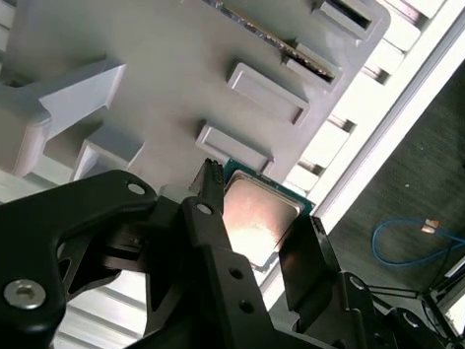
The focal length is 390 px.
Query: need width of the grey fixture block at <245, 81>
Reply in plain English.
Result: The span of the grey fixture block at <245, 81> from edge to edge is 1.7 cm.
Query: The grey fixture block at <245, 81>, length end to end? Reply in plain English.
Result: The true length of the grey fixture block at <245, 81>, not its pixel size, is 5.7 cm.
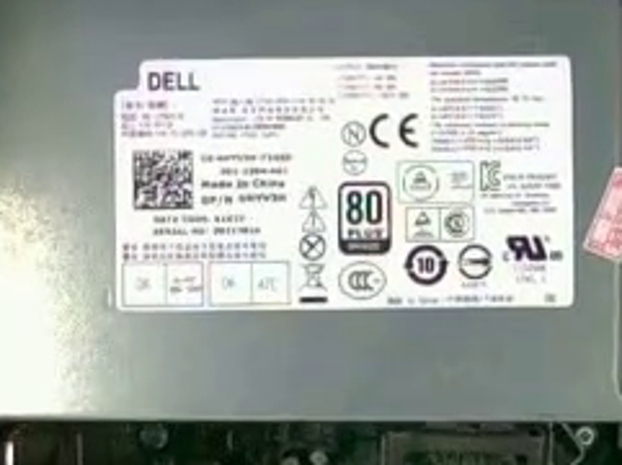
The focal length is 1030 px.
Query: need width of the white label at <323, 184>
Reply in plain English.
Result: The span of the white label at <323, 184> from edge to edge is 4.2 cm.
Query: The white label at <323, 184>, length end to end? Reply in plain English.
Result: The true length of the white label at <323, 184>, not its pixel size, is 7.7 cm.
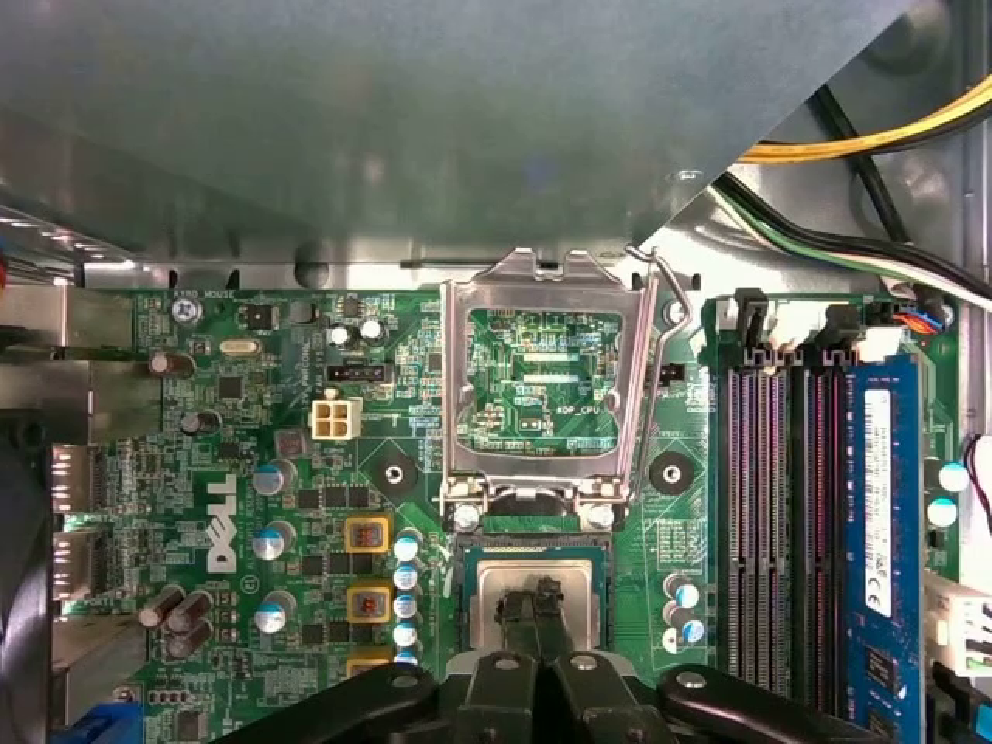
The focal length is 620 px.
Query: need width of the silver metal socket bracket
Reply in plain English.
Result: The span of the silver metal socket bracket from edge to edge is 4.7 cm.
